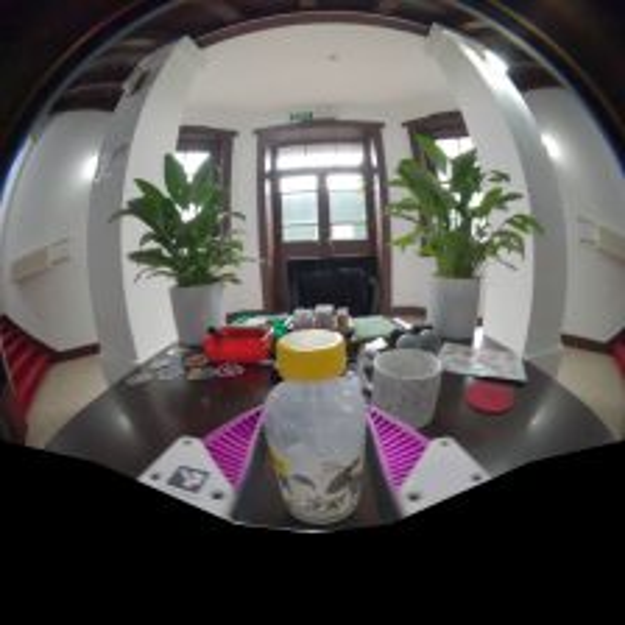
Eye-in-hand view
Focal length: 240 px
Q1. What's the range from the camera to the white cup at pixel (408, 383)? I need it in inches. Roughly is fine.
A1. 10 in or so.

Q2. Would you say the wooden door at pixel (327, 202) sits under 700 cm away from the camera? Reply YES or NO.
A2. YES

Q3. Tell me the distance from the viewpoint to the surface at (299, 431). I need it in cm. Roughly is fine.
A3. 10 cm or so.

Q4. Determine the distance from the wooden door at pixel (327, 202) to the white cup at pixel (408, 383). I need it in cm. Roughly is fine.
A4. Approximately 357 cm.

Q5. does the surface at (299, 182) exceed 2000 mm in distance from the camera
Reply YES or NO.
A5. YES

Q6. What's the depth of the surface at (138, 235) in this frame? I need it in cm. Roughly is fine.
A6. Its depth is about 103 cm.

